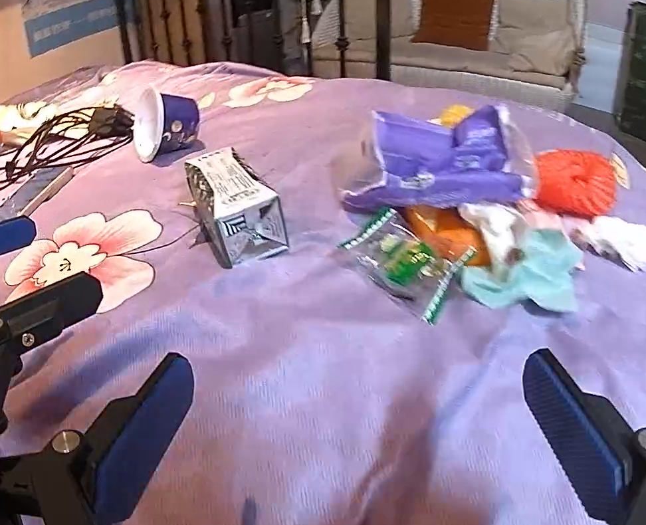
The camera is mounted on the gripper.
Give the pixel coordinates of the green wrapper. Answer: (408, 264)
